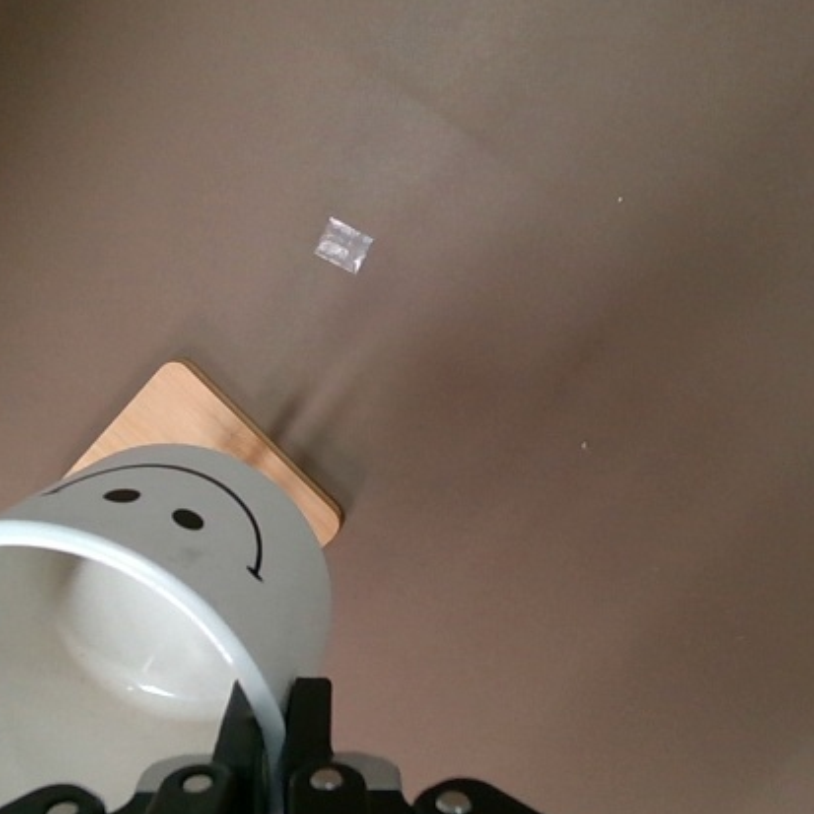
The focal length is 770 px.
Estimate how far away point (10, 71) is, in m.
0.475
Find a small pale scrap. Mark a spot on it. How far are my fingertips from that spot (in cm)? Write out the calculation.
Where the fingertips would meet: pixel (283, 723), depth ~ 16.4 cm
Small pale scrap: pixel (345, 247), depth ~ 46.7 cm
Forward = object depth - fingertip depth = 46.7 - 16.4 = 30.3 cm
Right of the fingertips ~ 1.9 cm
Down from the fingertips ~ -17.7 cm
Distance = sqrt(forward**2 + right**2 + down**2) = sqrt(30.3**2 + 1.9**2 + (-17.7)**2) = 35.1 cm
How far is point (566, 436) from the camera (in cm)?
47.4
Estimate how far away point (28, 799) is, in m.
0.112
